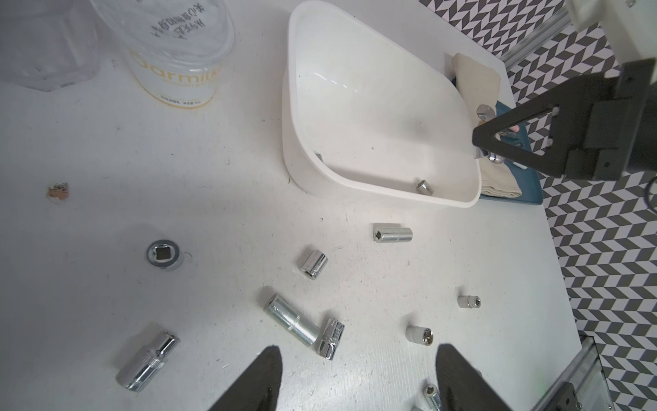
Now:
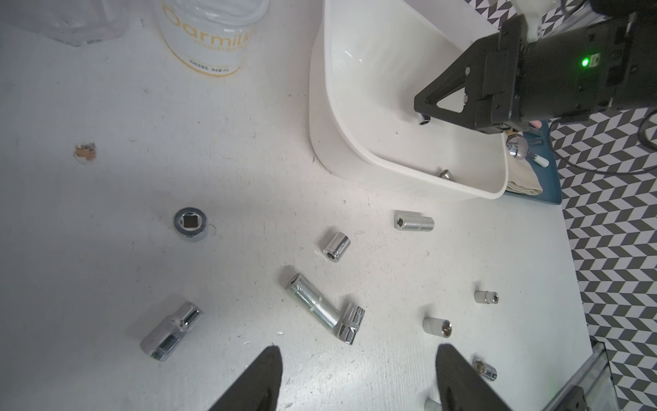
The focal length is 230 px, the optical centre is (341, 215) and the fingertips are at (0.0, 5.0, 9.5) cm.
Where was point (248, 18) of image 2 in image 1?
[213, 57]
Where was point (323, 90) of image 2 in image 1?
[289, 119]
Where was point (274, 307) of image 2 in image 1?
[253, 328]
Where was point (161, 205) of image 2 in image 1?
[135, 238]
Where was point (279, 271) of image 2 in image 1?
[256, 292]
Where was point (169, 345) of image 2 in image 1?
[145, 375]
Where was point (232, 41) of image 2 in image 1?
[200, 78]
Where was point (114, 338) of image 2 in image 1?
[89, 373]
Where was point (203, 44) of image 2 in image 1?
[172, 82]
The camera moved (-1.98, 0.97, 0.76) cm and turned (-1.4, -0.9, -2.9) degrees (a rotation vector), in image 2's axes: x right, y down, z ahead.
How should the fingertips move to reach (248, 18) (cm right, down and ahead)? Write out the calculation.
Same point in image 1: (213, 57)
Lens distortion: small, but non-square pixels can throw off triangulation
Depth by eye ~ 15.0 cm
Right of the camera ~ -6.1 cm
Down from the camera ~ -12.0 cm
From the fingertips = (right, down, depth) - fingertips = (-6.1, -12.0, 15.0) - (0.0, 5.0, 9.5) = (-6.1, -17.0, 5.5) cm
Would closing now pinch that exact spot? no
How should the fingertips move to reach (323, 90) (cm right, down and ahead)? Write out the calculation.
Same point in image 1: (289, 119)
Lens distortion: small
Corrected for the turn = (289, 119) rotated by (1.4, 0.9, 2.9) degrees = (297, 110)
Shift in x = 297 - 323 = -26 px
Pixels from centre = 297 - 341 = -44 px
Depth = (focal length * move right - pixels from centre * move ahead) / shift = (230 * (-1.98) - (-44) * 0.76) / (-26) = (-455.4 - (-33.44)) / (-26) = -421.96 / (-26) = 16.2 cm
Right of the camera ~ -1.3 cm
Down from the camera ~ -8.3 cm
From the fingertips = (right, down, depth) - fingertips = (-1.3, -8.3, 16.2) - (0.0, 5.0, 9.5) = (-1.3, -13.3, 6.7) cm
Would closing now pinch that exact spot? no
